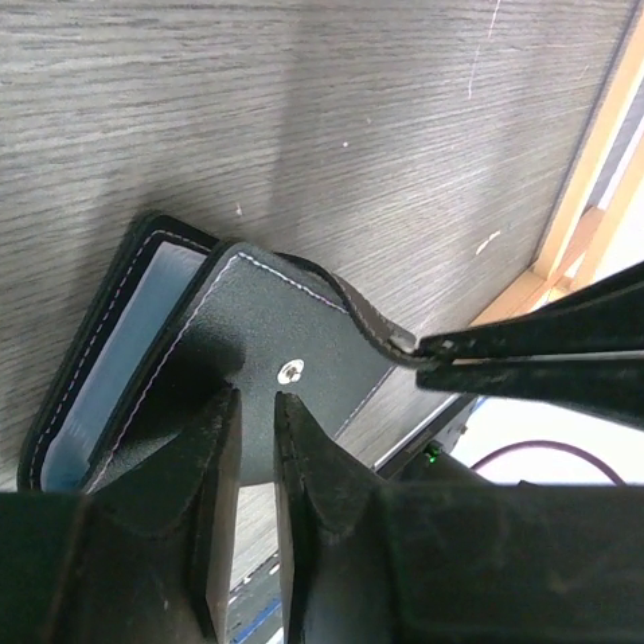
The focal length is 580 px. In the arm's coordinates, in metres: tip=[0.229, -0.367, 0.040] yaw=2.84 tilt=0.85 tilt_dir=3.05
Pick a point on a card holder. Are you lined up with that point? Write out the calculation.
Card holder: at (213, 312)
Going straight down, the gripper lands at: (246, 391)
Gap right in the image ≈ -0.009 m
Gap up in the image ≈ 0.032 m
Image right, in the arm's axes = (cos(yaw), sin(yaw)) = (cos(2.84), sin(2.84)) = (-0.955, 0.297)
Image up, in the arm's axes = (-sin(yaw), cos(yaw)) = (-0.297, -0.955)
Move = gap right × image right + gap up × image up = -0.009 × (-0.955, 0.297) + 0.032 × (-0.297, -0.955) = (-0.001, -0.033) m
New position = tip + move = (0.229, -0.367) + (-0.001, -0.033) = (0.228, -0.400) m
Length of the move = √((-0.001)² + (-0.033)²) = 0.033 m
Lined up (within 0.02 m)? 0.033 ≥ 0.02, so no
